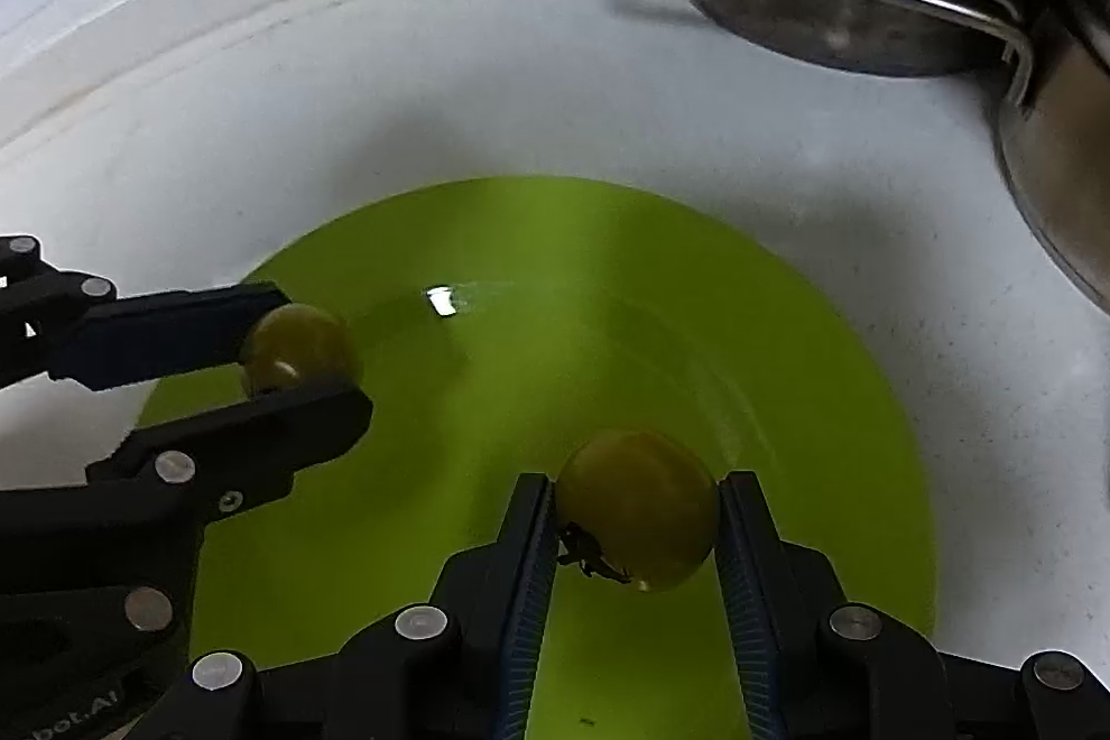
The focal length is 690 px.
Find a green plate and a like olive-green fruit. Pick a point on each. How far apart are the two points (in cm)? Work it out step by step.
Green plate: at (523, 316), depth ~ 19.8 cm
Like olive-green fruit: at (635, 498), depth ~ 10.7 cm
Offset in the image plane ~ 4.2 cm
Depth offset = 19.8 - 10.7 = 9.1 cm
Straight-line distance = sqrt(offset in the image plane**2 + depth offset**2) = sqrt(4.2**2 + 9.1**2) = 10.0 cm
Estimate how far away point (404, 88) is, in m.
0.271
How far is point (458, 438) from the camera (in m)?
0.179
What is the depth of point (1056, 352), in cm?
19.0
